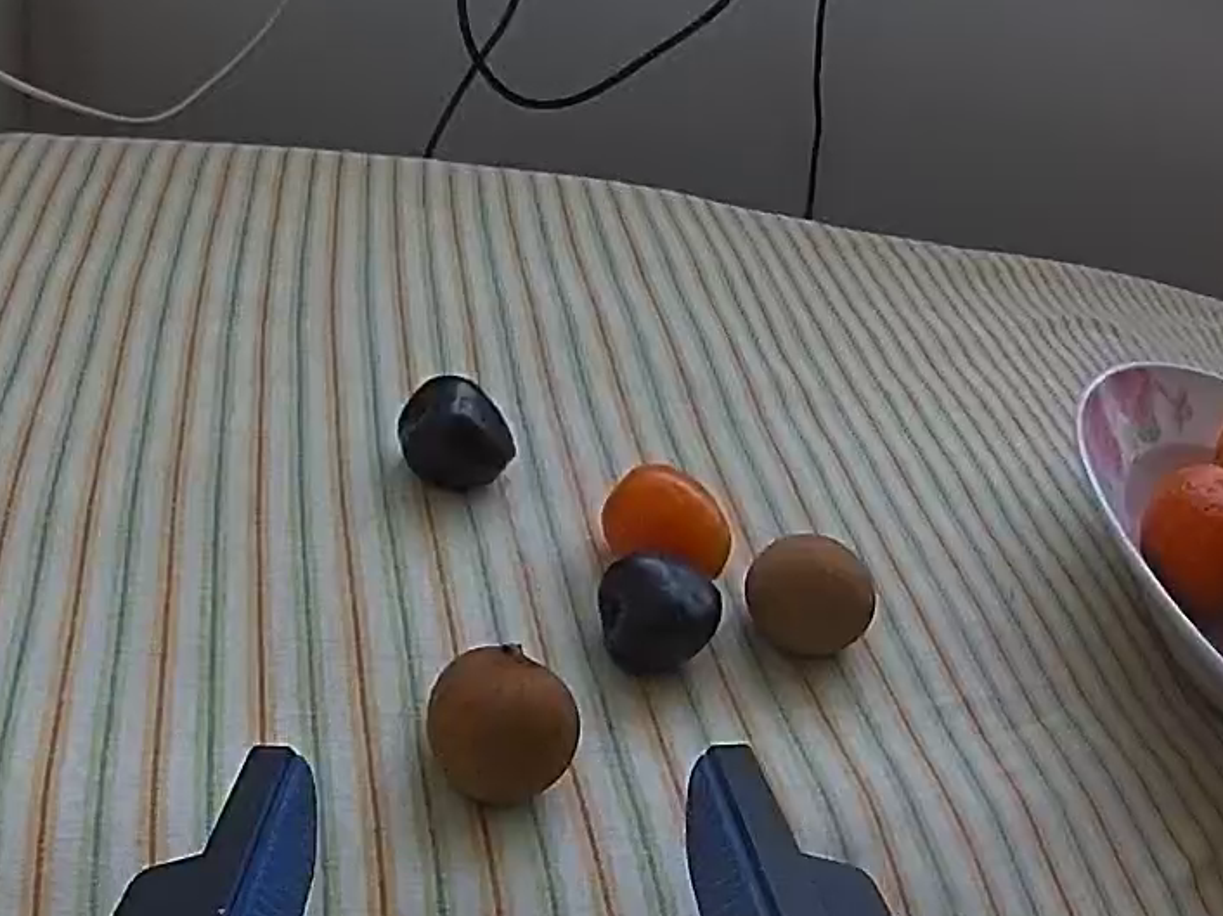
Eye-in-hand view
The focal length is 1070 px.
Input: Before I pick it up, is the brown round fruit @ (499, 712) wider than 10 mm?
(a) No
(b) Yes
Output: b
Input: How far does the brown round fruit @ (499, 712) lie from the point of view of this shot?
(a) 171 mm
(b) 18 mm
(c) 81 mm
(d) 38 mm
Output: a
